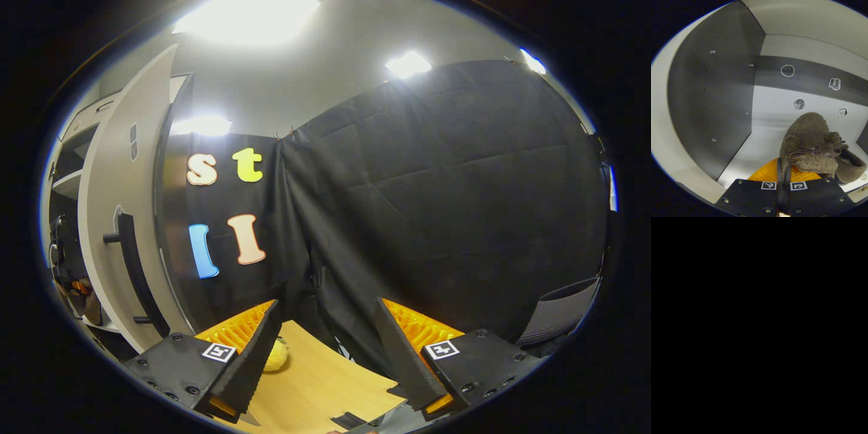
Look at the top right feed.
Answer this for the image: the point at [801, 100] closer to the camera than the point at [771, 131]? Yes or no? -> yes
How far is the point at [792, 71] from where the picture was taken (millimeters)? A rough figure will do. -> 295mm
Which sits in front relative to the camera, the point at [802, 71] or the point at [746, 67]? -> the point at [746, 67]
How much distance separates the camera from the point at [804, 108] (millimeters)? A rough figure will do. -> 325mm
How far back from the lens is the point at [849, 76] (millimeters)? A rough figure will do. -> 232mm
